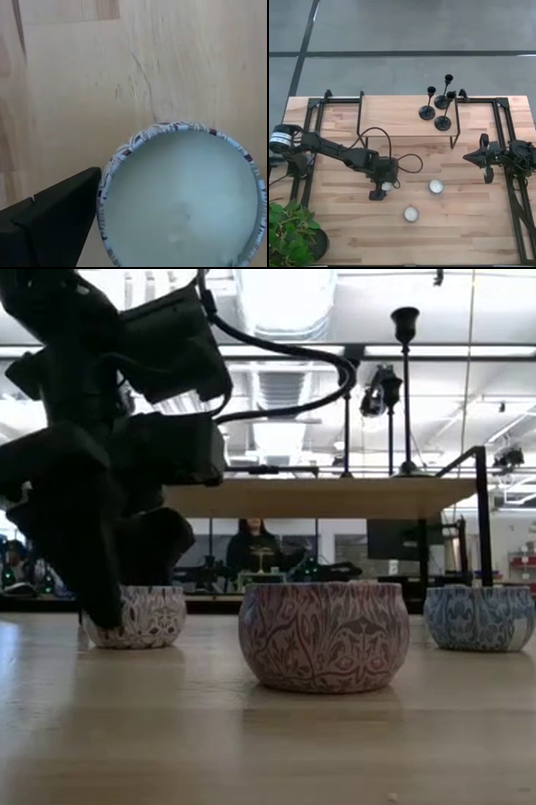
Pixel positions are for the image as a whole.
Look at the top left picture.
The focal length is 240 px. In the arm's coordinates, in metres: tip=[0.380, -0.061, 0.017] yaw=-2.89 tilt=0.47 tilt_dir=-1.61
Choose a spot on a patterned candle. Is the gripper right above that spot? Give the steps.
Patterned candle: at (182, 196)
Where the gripper would land: (187, 177)
Error right in the image ≈ -0.002 m
Error up in the image ≈ -0.009 m
Image right, in the arm's axes = (cos(yaw), sin(yaw)) = (cos(-2.89), sin(-2.89)) = (-0.969, -0.249)
Image up, in the arm's axes = (-sin(yaw), cos(yaw)) = (0.249, -0.969)
Move = error right * image right + error up * image up = -0.002 * (-0.969, -0.249) + (-0.009) * (0.249, -0.969) = (0.000, 0.009) m
Target = tip + move = (0.380, -0.061) + (0.000, 0.009) = (0.380, -0.052) m
Distance to move = sqrt(0.000^2 + 0.009^2) = 0.009 m
Lined up (within 0.02 m)? 0.009 < 0.02, so yes
